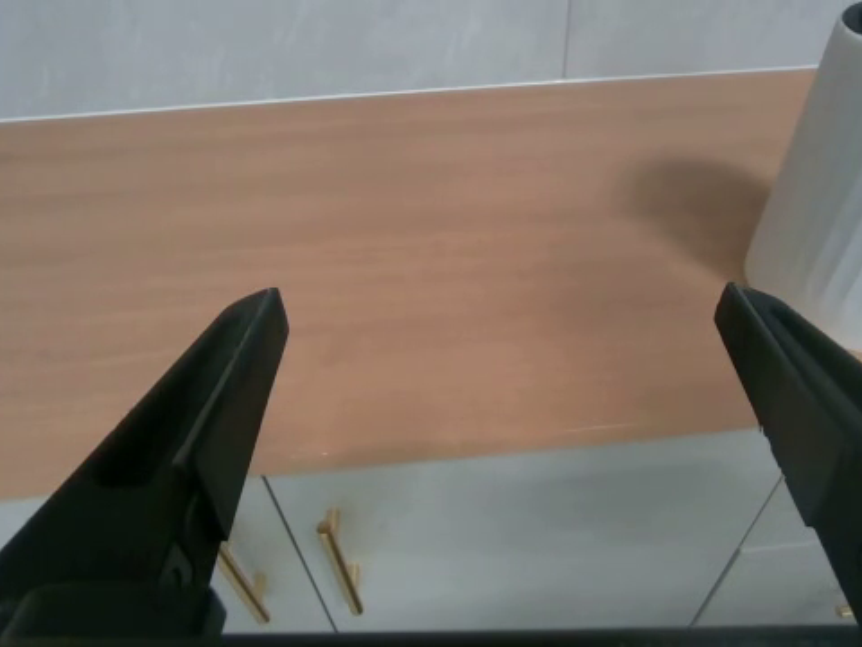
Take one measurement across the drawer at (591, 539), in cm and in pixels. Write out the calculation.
True span ≈ 40.3 cm
Endpoints: (309, 568), (749, 524)
Span in the image = sqrt((749 - 309)^2 + (568 - 524)^2) = 442 px
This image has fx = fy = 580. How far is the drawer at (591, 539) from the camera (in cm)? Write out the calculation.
Distance from the camera = focal length * true span / span in the image = 580 * 40.3 / 442 = 52.9 cm
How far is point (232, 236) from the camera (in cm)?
55.3
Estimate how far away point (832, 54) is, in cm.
36.2
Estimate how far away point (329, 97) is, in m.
0.802
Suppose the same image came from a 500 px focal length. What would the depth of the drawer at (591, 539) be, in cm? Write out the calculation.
Distance from the camera = focal length * true span / span in the image = 500 * 40.3 / 442 = 45.6 cm
